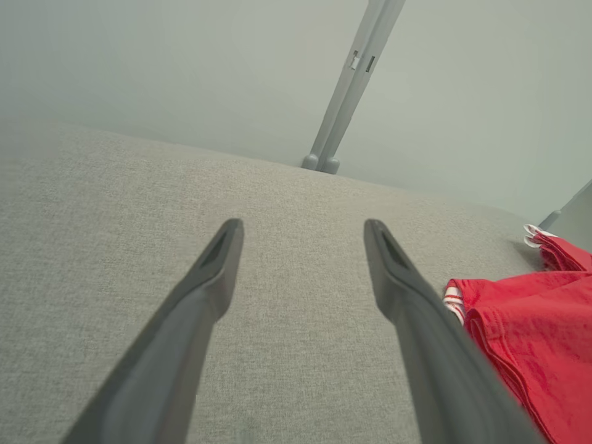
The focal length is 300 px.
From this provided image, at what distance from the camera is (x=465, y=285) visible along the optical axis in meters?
0.320

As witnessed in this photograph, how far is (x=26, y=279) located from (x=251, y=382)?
0.550 feet

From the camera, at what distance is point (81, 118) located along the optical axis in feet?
1.806

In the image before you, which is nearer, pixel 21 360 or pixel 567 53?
pixel 21 360

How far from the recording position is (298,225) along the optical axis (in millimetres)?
326

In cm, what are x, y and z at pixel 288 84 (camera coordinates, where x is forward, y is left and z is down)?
(58.6, 1.4, -27.0)

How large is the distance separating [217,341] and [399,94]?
598 millimetres

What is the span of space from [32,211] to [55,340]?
0.393 ft

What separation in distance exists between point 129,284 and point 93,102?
1.588 ft

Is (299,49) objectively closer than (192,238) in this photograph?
No

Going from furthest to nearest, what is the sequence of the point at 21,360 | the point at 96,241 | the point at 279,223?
the point at 279,223 > the point at 96,241 > the point at 21,360

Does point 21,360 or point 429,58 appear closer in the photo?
point 21,360

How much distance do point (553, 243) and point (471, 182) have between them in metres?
0.458

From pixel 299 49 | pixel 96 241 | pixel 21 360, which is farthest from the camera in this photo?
pixel 299 49

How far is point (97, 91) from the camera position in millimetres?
526

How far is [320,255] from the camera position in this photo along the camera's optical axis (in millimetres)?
303

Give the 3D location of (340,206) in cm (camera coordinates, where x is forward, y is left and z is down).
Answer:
(38.0, -5.6, -1.9)

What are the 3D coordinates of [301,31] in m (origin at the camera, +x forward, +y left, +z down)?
(0.525, -0.011, -0.341)

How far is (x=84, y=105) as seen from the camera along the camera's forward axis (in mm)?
536

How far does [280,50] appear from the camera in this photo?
0.542 meters

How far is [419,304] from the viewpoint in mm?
76

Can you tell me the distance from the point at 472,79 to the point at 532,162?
372 mm

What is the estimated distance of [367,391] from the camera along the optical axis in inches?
8.64
